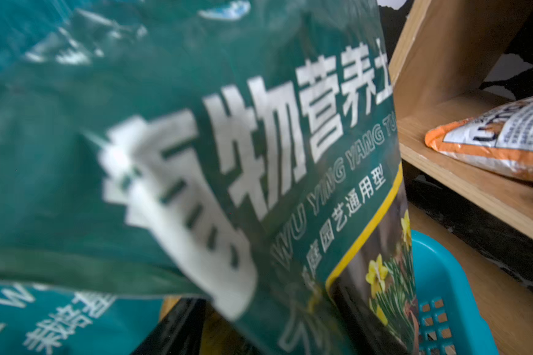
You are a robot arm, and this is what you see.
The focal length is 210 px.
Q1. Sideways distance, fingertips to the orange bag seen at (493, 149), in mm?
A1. right: 163 millimetres

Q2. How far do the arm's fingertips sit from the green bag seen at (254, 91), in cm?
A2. 8.2 centimetres

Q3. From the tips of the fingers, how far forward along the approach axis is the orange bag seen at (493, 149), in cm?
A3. 8.0 centimetres

